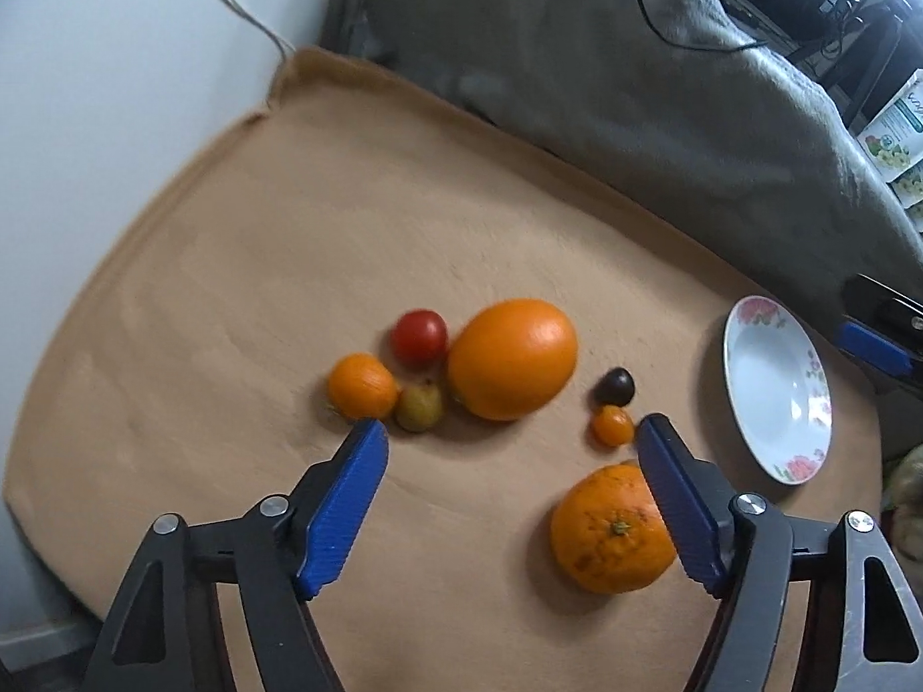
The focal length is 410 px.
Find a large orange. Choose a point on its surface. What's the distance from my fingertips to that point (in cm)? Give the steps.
Where the fingertips would meet: pixel (514, 420), depth ≈ 13.1 cm
Large orange: pixel (514, 356), depth ≈ 20.8 cm
Ahead = object depth - fingertip depth = 20.8 - 13.1 = 7.7 cm
Right of the fingertips ≈ 0.0 cm
Down from the fingertips ≈ -1.3 cm
Distance = sqrt(ahead^2 + right^2 + down^2) = sqrt(7.7^2 + 0.0^2 + (-1.3)^2) = 7.8 cm
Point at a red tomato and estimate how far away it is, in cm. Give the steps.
Position in the image: (421, 331)
Edges: (418, 309), (418, 368)
Span in the image = 368 - 309 = 59 px
Real span ≈ 3.3 cm
Depth = focal length * real span / span in the image = 410 * 3.3 / 59 = 22.9 cm
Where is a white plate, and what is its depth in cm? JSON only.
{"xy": [774, 371], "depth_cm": 35.0}
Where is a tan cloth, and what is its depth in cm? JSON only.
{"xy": [357, 202], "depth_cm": 26.6}
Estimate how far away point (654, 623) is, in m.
0.21
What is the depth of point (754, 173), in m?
0.28
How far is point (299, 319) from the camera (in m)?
0.22
